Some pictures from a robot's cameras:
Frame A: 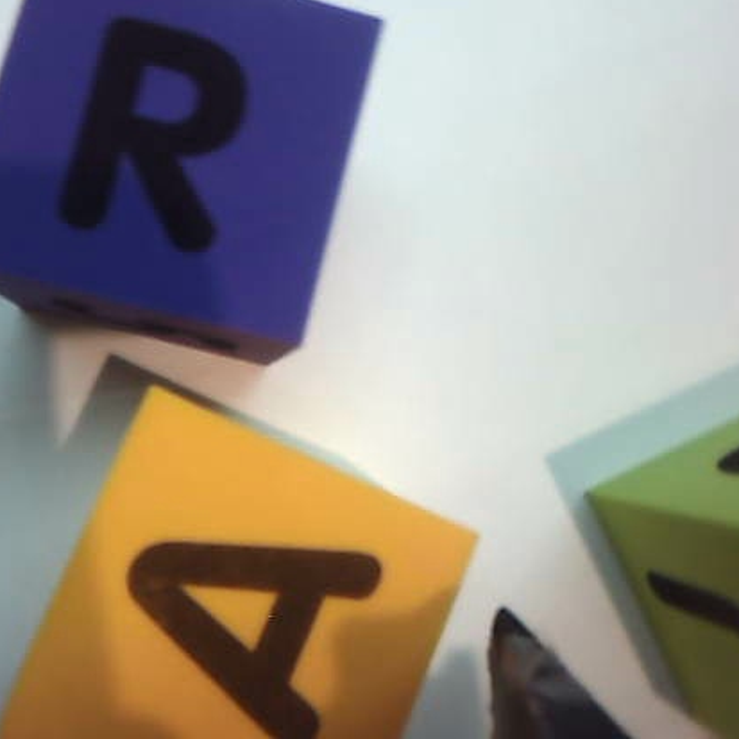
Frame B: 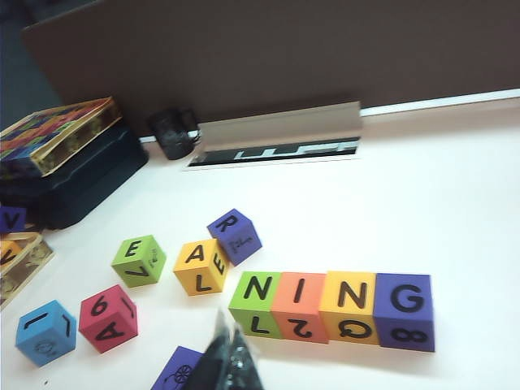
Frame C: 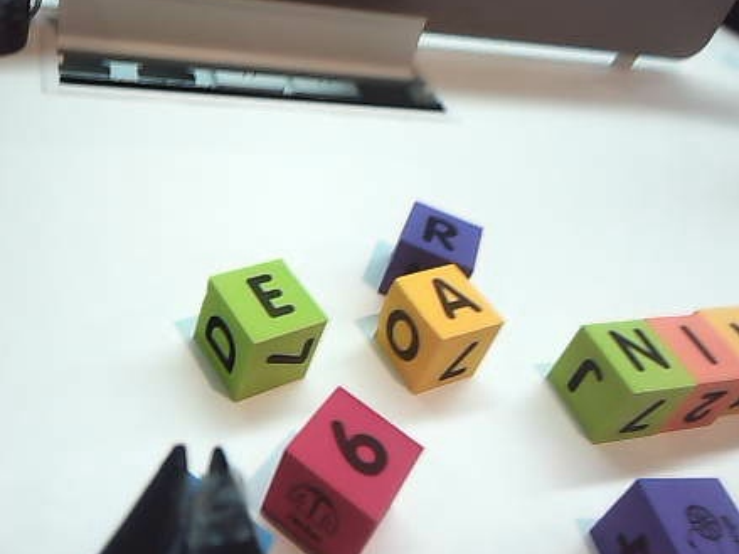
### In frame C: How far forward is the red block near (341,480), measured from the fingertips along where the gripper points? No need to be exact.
164mm.

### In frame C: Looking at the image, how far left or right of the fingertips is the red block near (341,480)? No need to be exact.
Right by 39mm.

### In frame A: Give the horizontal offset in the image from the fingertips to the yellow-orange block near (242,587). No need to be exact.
Right by 4mm.

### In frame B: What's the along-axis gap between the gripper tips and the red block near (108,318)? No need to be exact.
246mm.

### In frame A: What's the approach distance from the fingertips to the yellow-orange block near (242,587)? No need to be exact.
9mm.

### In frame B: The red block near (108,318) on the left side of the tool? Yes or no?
Yes.

